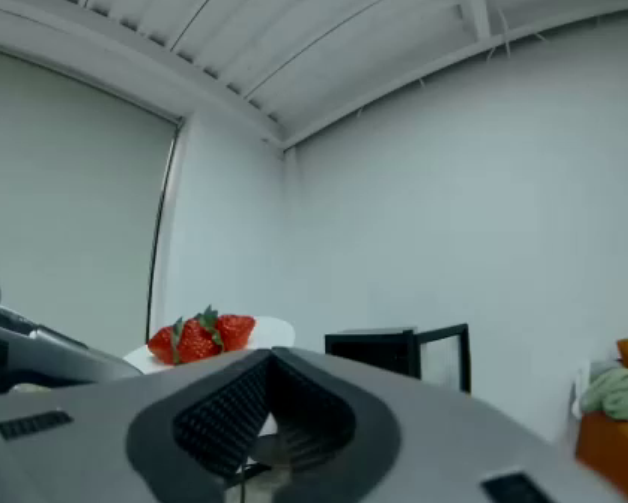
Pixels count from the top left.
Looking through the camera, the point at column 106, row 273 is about 0.9 metres away.
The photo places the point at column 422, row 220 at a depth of 1.4 metres.
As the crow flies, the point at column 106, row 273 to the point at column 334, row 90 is 2.1 metres.
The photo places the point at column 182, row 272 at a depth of 1.1 metres.
